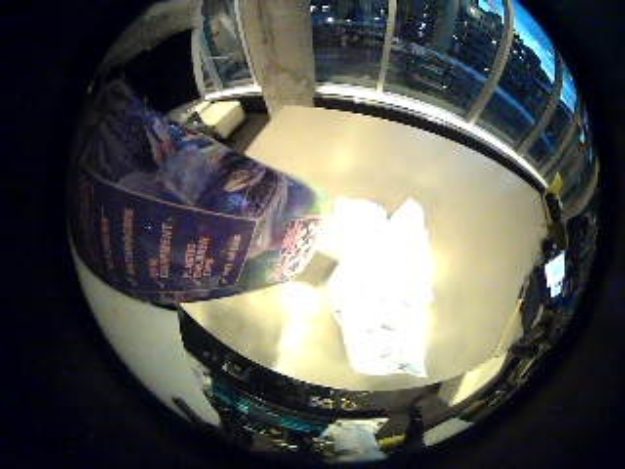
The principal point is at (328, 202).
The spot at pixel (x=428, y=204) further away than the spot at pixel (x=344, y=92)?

No.

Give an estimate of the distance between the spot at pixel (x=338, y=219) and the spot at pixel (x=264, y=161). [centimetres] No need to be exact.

roughly 33 cm

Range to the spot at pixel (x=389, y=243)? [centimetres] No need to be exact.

About 32 cm from the camera.

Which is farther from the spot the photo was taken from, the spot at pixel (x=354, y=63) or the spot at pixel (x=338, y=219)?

Probably the spot at pixel (x=354, y=63).

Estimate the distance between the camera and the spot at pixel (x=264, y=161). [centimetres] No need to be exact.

I'd say 48 cm.

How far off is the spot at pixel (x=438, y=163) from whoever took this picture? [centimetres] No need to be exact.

Approximately 48 cm.

